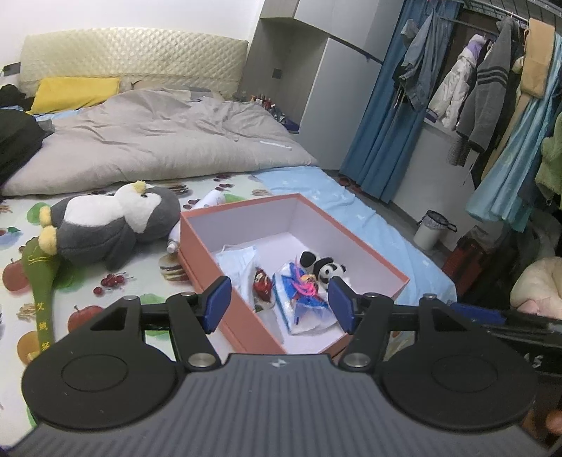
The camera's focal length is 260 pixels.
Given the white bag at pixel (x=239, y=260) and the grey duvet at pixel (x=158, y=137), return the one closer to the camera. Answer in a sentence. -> The white bag is in front.
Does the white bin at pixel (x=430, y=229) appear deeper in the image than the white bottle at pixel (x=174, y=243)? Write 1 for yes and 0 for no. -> 1
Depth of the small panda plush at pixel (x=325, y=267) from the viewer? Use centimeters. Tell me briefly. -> Estimated at 51.7 cm.
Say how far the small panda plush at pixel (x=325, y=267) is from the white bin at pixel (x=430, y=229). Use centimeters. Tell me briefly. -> ~182.5 cm
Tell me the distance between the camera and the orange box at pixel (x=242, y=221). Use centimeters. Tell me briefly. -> Looks like 57.8 cm.
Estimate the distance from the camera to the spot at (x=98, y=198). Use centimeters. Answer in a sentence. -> It's roughly 44.0 cm from the lens.
